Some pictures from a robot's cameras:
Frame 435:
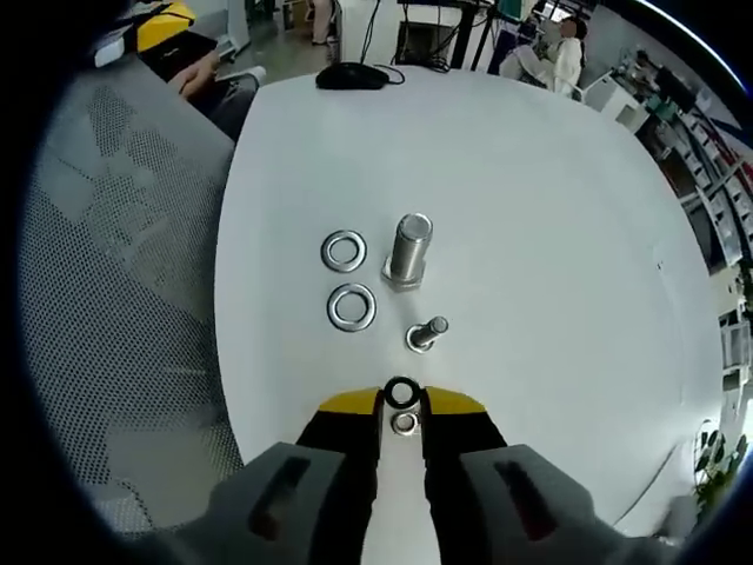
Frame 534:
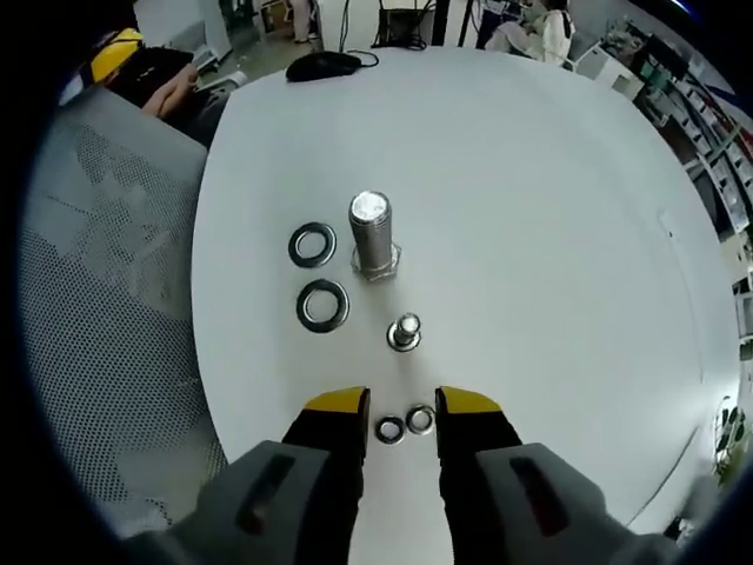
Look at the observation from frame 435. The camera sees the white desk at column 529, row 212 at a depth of 22.7 centimeters.
